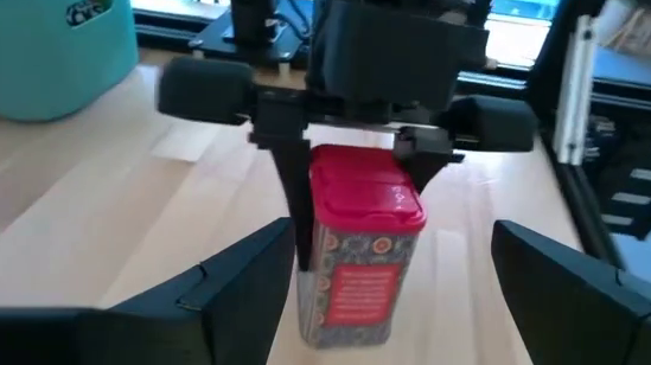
**Question:** In 3D, how far are the fingertips from the box @ column 368, row 206?
1) 0.019 metres
2) 0.046 metres
3) 0.030 metres
4) 0.013 metres
**Answer:** 2

